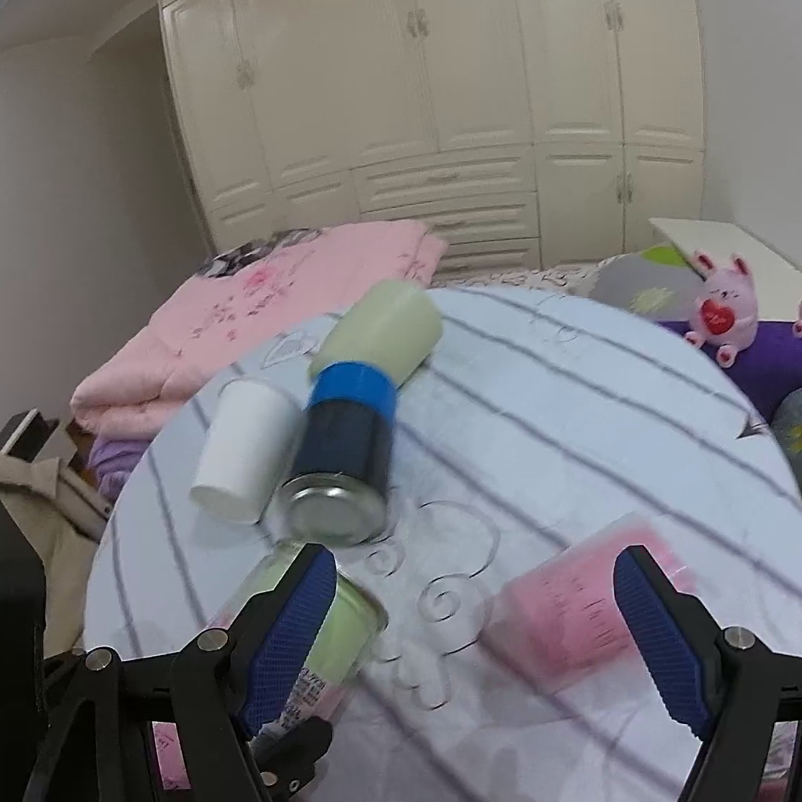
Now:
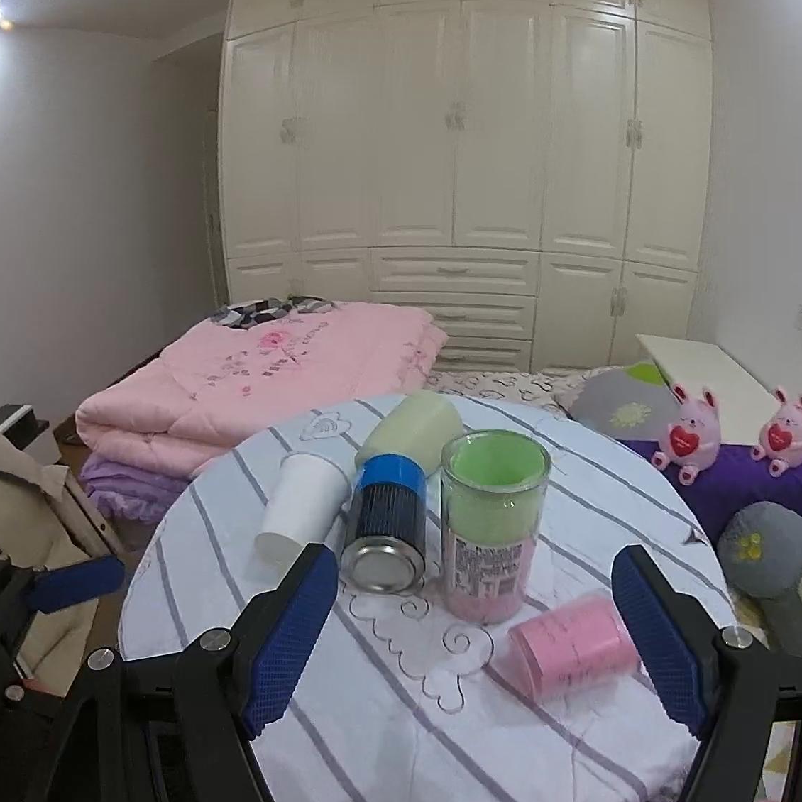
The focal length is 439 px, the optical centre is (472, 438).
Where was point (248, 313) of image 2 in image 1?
[232, 259]
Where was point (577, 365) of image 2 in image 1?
[590, 258]
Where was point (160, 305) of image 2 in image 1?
[152, 277]
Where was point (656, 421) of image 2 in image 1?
[682, 303]
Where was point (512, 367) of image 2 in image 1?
[521, 267]
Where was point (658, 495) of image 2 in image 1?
[698, 376]
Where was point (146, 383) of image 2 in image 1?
[134, 352]
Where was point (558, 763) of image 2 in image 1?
[584, 777]
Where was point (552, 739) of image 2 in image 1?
[575, 742]
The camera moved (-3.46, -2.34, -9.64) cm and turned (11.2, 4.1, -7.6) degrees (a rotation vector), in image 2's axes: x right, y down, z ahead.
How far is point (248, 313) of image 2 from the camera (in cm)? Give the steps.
In image 1: (232, 259)
Lens distortion: too large to triangulate
Estimated depth ≈ 141.3 cm
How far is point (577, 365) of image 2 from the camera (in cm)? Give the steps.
In image 1: (590, 258)
Lens distortion: too large to triangulate
Estimated depth ≈ 210.9 cm
